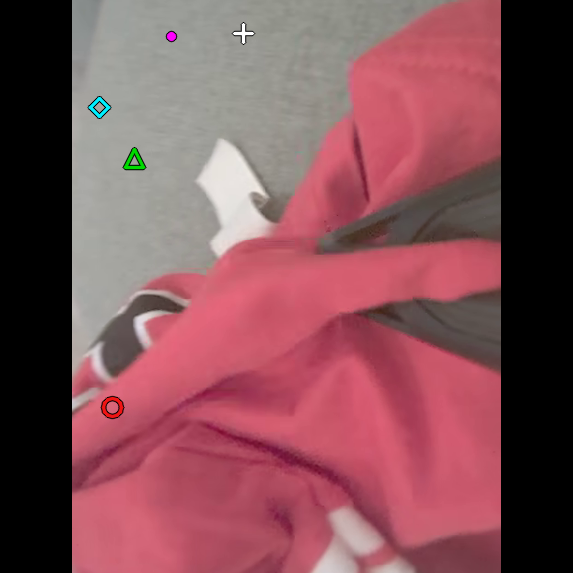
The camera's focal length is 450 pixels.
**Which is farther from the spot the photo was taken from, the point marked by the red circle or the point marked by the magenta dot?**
That would be the point marked by the magenta dot.

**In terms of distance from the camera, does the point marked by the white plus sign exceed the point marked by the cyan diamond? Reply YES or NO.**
NO

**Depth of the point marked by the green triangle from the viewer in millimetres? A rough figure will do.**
218 millimeters.

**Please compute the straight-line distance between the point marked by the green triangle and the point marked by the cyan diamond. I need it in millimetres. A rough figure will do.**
47 millimeters or so.

